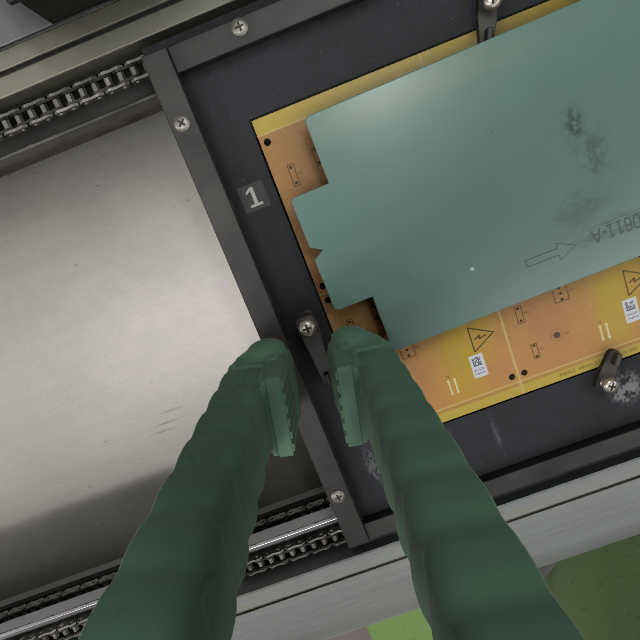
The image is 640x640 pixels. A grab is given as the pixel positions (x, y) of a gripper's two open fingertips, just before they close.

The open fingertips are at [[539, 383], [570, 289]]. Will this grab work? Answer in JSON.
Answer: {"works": false, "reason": "misses"}

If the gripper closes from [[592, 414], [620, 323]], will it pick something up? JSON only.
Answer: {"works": true}

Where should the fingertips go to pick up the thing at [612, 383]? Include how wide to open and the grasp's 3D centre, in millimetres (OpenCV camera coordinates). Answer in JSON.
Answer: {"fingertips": [[575, 368], [636, 371]], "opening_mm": 31, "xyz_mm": [142, 25, 263]}

